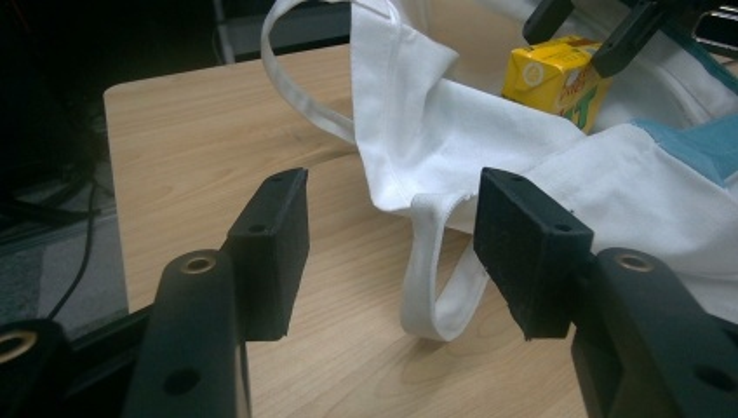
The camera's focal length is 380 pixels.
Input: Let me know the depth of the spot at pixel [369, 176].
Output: 22.3 centimeters.
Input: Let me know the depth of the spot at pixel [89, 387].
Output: 6.2 centimeters.
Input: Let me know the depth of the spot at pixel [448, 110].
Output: 26.5 centimeters.
